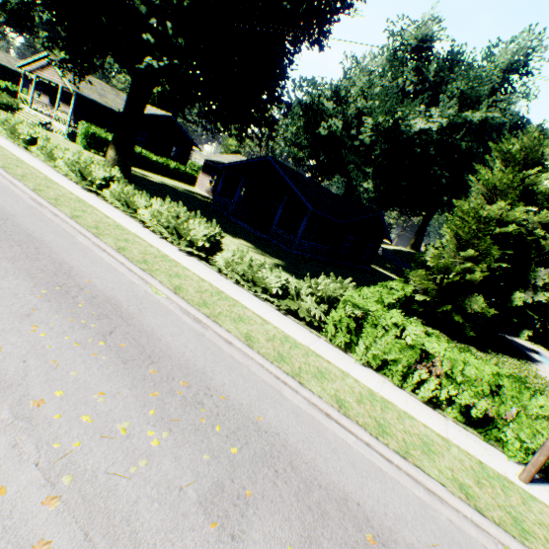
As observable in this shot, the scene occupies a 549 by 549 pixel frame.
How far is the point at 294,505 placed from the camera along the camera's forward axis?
420 centimetres

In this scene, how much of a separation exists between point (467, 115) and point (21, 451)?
128 ft

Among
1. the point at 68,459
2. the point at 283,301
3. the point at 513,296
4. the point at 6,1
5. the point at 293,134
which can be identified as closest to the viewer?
the point at 68,459

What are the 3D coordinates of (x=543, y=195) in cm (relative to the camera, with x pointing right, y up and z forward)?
(2766, 813, 3163)

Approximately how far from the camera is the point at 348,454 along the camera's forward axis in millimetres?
5553

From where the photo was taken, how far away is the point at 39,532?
295cm

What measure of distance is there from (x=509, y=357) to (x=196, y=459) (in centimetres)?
2222

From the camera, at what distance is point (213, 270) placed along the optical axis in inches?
473

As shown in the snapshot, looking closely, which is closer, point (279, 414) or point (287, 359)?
point (279, 414)

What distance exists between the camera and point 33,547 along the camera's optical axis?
2.83 m

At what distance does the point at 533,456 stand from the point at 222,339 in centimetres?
743

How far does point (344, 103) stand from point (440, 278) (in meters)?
27.6

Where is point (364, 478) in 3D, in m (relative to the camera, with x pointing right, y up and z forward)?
(1.52, -3.42, 5.17)

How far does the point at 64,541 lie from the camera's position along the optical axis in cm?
296

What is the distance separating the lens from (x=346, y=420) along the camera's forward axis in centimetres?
631

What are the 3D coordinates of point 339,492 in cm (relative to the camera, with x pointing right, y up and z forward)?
(99, -331, 470)

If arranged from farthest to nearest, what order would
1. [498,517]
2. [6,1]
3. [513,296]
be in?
[513,296]
[6,1]
[498,517]

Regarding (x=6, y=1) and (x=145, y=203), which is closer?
(x=145, y=203)

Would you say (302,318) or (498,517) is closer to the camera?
(498,517)

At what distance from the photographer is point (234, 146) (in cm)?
7803

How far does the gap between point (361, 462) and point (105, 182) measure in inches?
626

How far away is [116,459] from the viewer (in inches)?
152

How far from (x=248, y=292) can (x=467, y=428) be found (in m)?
7.58
